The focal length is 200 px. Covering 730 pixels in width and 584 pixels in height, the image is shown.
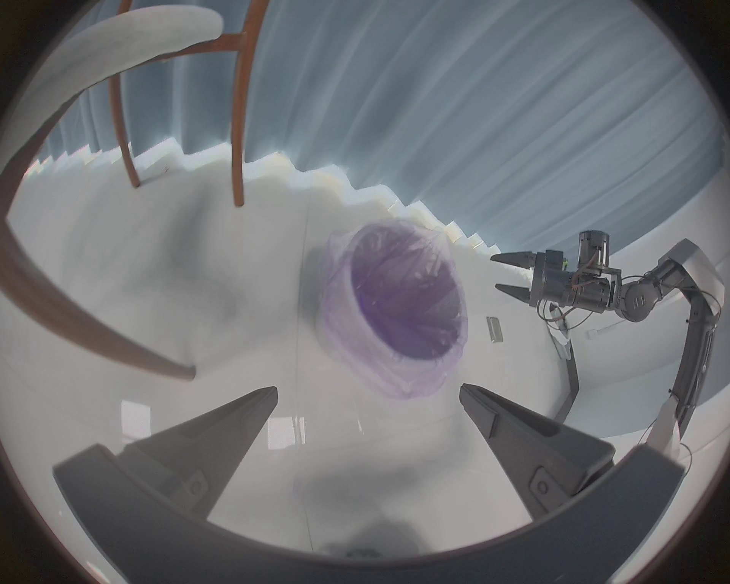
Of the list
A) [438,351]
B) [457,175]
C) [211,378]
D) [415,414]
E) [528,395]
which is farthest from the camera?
[528,395]

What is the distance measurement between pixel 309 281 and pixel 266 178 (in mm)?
372

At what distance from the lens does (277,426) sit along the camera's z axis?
1.046 feet

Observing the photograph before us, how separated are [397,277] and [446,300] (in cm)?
11.0

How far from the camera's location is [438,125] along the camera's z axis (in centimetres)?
48.7

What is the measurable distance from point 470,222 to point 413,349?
85.5 centimetres

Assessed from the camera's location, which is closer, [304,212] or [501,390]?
[304,212]

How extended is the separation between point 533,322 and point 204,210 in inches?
69.01

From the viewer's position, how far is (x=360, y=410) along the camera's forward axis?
40.6cm

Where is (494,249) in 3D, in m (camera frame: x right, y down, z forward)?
(0.824, -0.272, 1.104)

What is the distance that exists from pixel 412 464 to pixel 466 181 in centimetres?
95.1

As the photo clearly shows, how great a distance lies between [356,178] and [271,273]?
0.422 m

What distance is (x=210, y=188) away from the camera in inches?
16.56

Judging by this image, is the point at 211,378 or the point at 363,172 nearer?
the point at 211,378

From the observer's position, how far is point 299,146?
18.89 inches

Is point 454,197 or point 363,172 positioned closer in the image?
point 363,172

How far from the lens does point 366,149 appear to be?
52.3 centimetres

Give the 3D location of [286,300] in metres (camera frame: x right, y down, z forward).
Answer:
(-0.176, 0.019, 0.427)

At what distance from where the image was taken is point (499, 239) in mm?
962

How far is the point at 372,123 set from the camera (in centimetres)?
46.6

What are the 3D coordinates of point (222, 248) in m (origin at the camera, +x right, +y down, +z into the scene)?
(-0.330, -0.103, 0.393)

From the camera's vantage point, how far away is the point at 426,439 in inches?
17.48

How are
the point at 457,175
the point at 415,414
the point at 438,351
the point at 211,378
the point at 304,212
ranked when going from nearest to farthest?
the point at 438,351
the point at 211,378
the point at 415,414
the point at 304,212
the point at 457,175
